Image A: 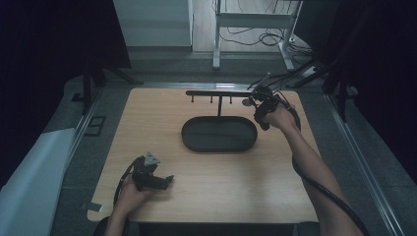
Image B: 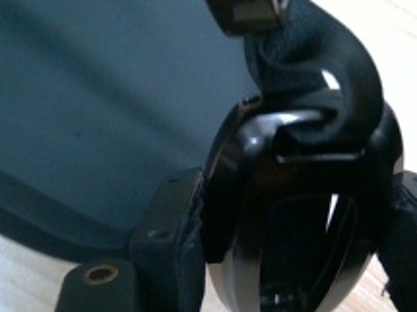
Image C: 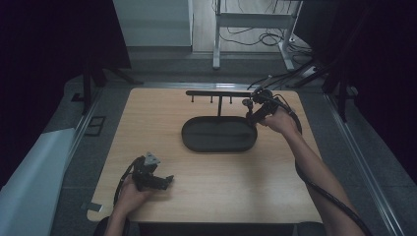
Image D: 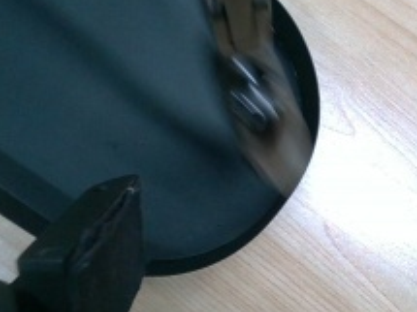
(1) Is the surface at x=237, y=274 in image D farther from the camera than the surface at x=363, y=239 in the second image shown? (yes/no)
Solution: yes
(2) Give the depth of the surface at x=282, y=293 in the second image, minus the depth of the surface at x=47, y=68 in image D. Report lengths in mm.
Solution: -124 millimeters
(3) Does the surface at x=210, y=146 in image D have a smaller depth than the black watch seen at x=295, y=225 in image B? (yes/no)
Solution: no
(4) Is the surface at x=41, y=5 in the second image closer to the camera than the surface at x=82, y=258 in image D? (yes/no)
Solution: no
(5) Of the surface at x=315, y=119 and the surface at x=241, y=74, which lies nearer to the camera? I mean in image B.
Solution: the surface at x=315, y=119
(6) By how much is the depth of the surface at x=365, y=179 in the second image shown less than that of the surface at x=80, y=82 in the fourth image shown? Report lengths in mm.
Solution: 139 millimeters
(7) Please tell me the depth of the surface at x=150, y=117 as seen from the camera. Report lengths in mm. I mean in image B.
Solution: 218 millimeters
